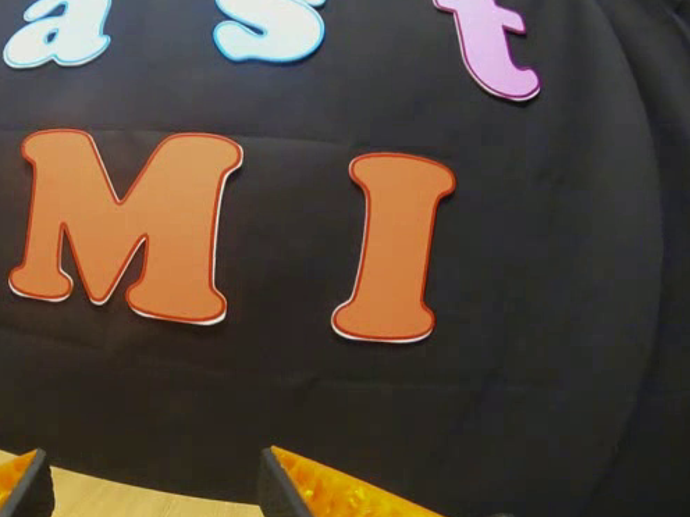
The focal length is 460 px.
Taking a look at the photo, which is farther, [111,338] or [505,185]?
[505,185]

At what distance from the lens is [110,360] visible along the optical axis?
59.4cm

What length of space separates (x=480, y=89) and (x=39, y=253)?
0.770m

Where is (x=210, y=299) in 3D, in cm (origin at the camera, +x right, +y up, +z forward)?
(-18.7, -6.6, 60.4)

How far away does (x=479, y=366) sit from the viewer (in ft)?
2.198

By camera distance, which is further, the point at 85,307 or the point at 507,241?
the point at 507,241

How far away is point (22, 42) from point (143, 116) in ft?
1.167

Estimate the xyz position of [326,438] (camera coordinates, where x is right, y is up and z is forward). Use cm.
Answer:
(-0.8, -31.4, 65.4)

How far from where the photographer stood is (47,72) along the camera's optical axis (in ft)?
1.931

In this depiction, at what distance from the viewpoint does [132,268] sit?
58.8 cm

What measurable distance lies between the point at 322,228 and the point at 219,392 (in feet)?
1.021

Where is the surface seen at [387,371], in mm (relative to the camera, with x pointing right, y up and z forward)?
(73, -186, 651)

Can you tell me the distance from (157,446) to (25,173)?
566 millimetres

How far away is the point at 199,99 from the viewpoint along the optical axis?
61.1 cm

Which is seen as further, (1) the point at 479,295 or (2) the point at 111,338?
(1) the point at 479,295

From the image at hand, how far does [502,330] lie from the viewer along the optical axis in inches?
26.44

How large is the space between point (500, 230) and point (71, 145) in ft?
2.236

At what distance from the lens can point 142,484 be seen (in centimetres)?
63.5

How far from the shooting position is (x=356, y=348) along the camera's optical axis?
64.2cm

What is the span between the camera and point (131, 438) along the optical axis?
0.616 metres

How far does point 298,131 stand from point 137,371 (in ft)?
1.558
